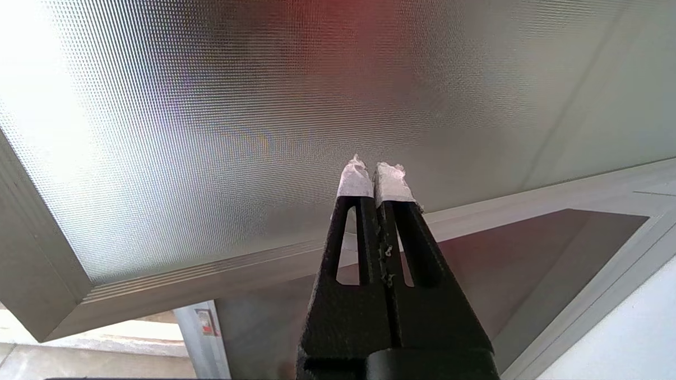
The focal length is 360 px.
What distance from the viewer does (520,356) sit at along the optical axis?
68.7 cm

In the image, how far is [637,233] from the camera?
434mm

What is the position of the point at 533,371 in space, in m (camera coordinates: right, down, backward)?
(0.377, 0.349, -0.685)

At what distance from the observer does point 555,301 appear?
1.776 ft

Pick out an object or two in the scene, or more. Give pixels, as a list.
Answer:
- door (261, 125)

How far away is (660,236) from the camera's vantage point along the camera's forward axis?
43.1 cm

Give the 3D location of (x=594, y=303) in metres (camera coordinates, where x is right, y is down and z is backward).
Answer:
(0.380, 0.168, -0.525)

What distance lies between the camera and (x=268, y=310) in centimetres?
57.5

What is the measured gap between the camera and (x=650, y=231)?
1.411 ft

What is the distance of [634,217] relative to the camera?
1.383ft

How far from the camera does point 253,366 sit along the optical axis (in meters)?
0.72
